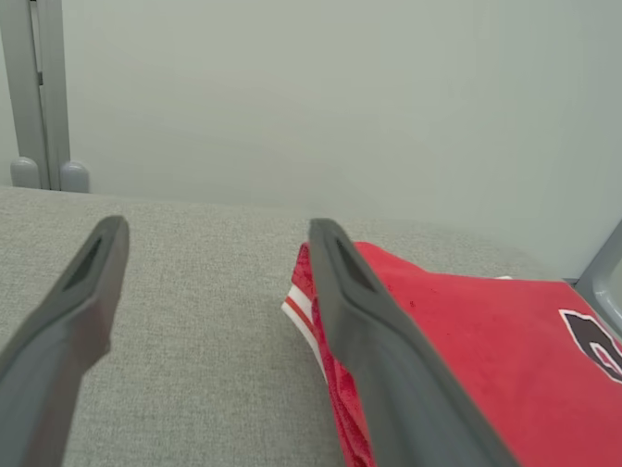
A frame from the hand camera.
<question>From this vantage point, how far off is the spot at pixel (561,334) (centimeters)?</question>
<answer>about 26.6 cm</answer>
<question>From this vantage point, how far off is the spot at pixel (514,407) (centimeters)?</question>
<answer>about 21.4 cm</answer>
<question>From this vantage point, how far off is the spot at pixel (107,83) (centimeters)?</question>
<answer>about 55.7 cm</answer>
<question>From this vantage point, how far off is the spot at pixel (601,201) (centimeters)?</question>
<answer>about 86.6 cm</answer>
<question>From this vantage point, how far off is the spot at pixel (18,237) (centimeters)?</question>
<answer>about 28.8 cm</answer>
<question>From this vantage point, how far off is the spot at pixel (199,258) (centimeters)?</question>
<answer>about 31.9 cm</answer>
